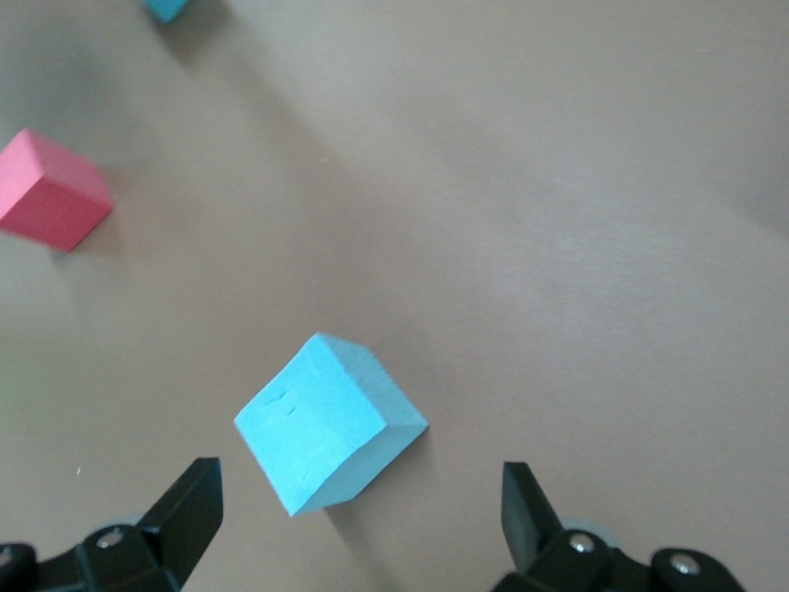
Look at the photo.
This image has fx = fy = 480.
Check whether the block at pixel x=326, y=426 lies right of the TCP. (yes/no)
No.
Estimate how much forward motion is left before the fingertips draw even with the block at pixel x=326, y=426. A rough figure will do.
6 cm.
